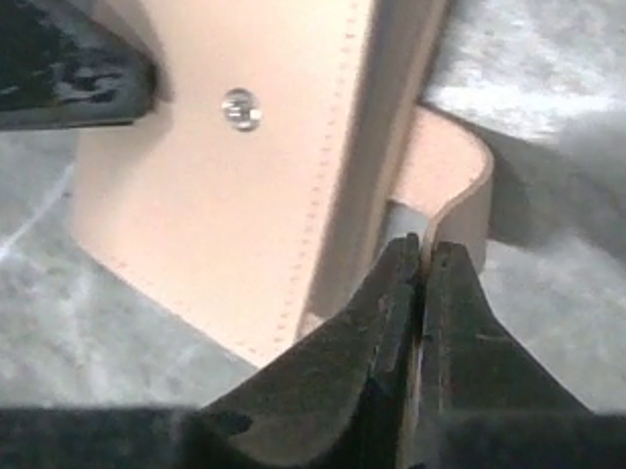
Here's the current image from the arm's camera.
the surface at (x=618, y=405) depth from viewpoint: 17.2 cm
viewer distance to the surface at (x=173, y=74): 18.8 cm
the surface at (x=555, y=317) z distance from camera: 17.4 cm
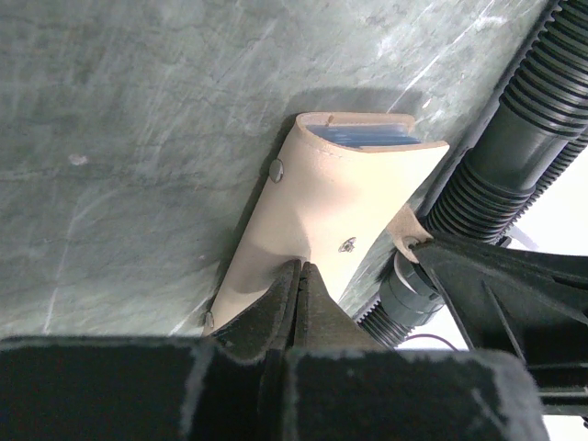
the surface at (x=503, y=193) depth from viewpoint: 22.0 cm
viewer distance to the surface at (x=141, y=282): 12.1 cm
the surface at (x=64, y=139) z distance from camera: 7.5 cm
